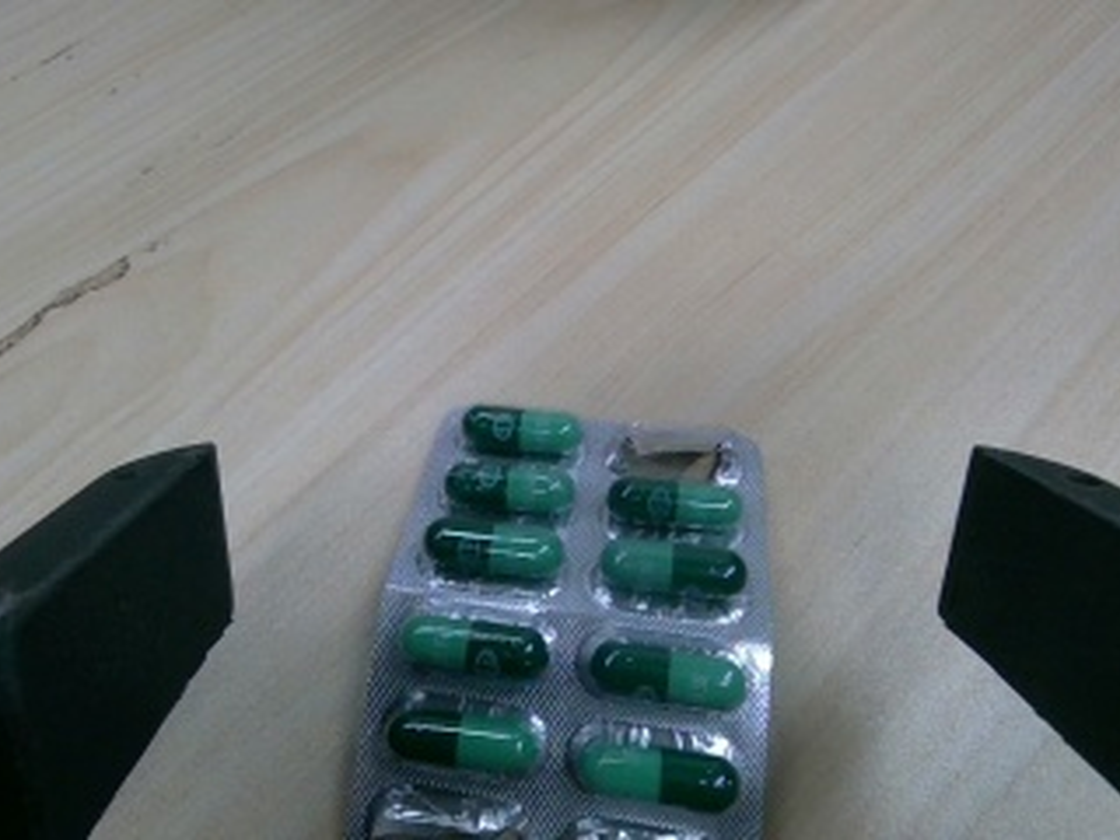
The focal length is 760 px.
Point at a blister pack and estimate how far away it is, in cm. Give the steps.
Location: (565, 719)
Endpoints: (380, 620), (768, 640)
Size in the image = √((768 - 380)² + (640 - 620)²) = 389 px
True size ≈ 6.0 cm
Distance from the camera = focal length · true size / size in the image = 760 · 6.0 / 389 = 11.7 cm
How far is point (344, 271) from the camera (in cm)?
16.4
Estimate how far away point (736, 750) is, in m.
0.109
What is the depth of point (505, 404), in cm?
14.7
